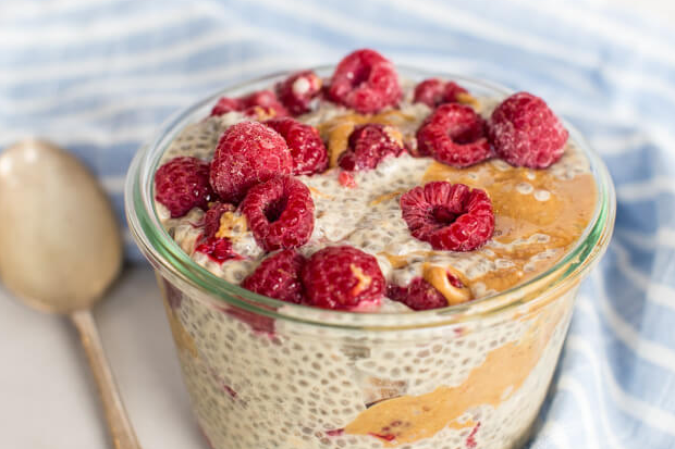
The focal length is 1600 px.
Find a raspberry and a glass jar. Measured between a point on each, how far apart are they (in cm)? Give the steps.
Raspberry: pixel (449, 216), depth ≈ 36.5 cm
Glass jar: pixel (363, 366), depth ≈ 34.2 cm
Offset in the image plane ≈ 3.7 cm
Depth offset = 36.5 − 34.2 = 2.3 cm
Distance = √(offset in the image plane² + depth offset²) = √(3.7² + 2.3²) = 4.4 cm
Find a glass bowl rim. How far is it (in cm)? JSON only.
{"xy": [334, 319], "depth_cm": 33.4}
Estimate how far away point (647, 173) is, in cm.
44.3
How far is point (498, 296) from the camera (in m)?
0.341
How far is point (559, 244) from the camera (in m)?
0.360
